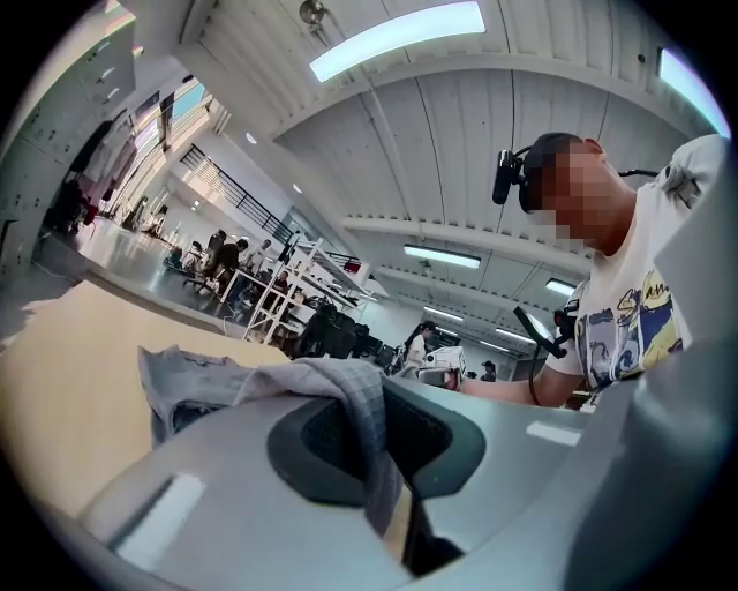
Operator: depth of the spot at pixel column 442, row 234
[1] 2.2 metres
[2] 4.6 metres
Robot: 1
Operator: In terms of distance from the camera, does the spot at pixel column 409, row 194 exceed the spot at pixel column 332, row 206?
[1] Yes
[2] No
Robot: 2
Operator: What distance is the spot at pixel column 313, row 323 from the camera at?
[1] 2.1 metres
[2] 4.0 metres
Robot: 1
